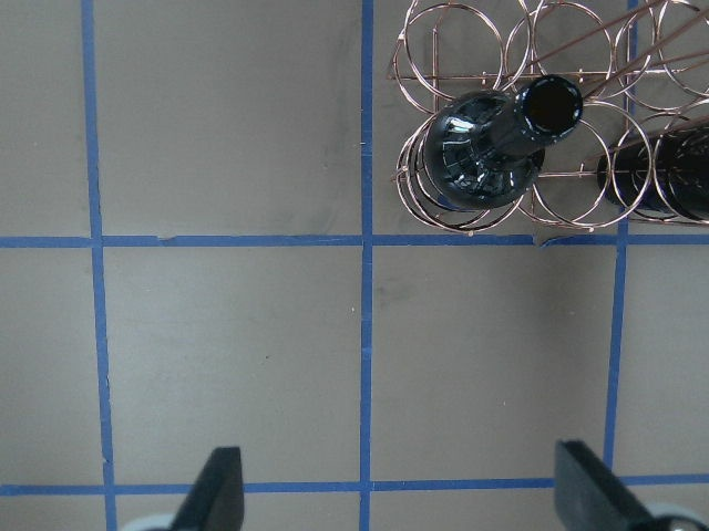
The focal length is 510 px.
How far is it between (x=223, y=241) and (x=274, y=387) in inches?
5.68

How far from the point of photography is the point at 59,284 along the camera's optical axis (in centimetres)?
46.3

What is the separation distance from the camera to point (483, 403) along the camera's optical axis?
488 mm

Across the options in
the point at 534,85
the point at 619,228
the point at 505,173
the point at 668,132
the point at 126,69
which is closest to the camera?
the point at 534,85

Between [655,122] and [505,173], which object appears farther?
[655,122]

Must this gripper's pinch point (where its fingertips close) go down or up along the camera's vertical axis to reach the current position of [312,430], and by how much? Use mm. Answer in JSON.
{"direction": "down", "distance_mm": 101}

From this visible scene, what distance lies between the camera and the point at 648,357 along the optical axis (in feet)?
1.60

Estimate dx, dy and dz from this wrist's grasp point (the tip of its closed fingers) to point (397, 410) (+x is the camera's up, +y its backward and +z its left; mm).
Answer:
(-82, -327, -23)

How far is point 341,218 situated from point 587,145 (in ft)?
0.76

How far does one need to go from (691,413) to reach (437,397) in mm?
251

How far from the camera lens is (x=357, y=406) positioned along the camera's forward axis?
0.48 meters

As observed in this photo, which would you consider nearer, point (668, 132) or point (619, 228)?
point (668, 132)

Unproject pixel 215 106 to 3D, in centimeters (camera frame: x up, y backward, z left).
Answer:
(13.7, -45.0, 12.8)

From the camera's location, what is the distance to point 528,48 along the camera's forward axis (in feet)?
1.34

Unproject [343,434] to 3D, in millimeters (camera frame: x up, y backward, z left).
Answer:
(-164, -488, 16)

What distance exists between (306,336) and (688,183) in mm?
325

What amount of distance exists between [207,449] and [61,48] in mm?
384

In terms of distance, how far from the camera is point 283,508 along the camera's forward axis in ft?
1.62

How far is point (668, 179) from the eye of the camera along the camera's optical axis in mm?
347

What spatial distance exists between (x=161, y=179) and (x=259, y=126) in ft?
0.33

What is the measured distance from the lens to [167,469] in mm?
487

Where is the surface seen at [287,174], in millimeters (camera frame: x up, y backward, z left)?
(79, -459, 66)

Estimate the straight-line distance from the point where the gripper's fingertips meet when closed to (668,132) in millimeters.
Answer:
322

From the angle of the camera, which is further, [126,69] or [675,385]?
[675,385]

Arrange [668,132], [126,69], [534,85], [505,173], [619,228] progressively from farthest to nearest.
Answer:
1. [619,228]
2. [126,69]
3. [668,132]
4. [505,173]
5. [534,85]

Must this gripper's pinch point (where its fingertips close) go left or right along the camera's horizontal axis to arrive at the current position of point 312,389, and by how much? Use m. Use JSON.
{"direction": "left", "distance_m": 0.056}

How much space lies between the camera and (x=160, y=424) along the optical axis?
0.48 metres
